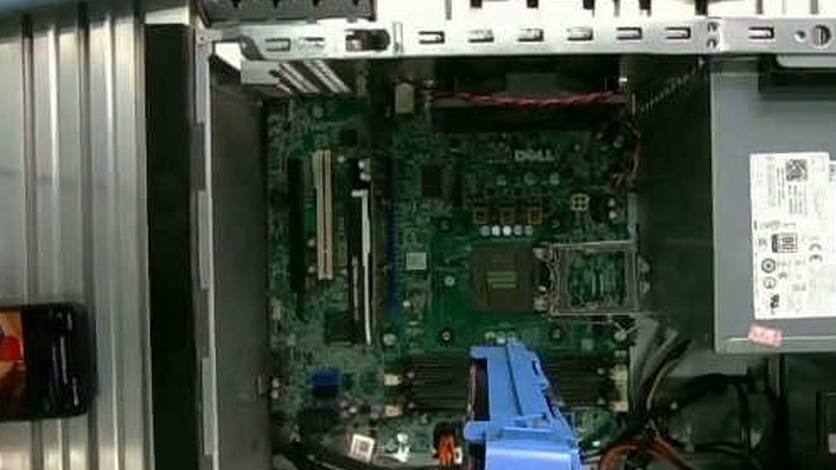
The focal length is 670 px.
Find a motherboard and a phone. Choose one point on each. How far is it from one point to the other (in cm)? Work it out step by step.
Motherboard: at (439, 226), depth ≈ 45.2 cm
Phone: at (12, 361), depth ≈ 45.6 cm
Gap across the image ≈ 31.0 cm
Depth gap = 45.6 - 45.2 = 0.4 cm
Total distance = √(gap across the image² + depth gap²) = √(31.0² + 0.4²) = 31.0 cm
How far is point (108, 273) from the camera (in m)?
0.468
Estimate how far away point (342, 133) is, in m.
0.449
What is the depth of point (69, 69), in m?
0.466
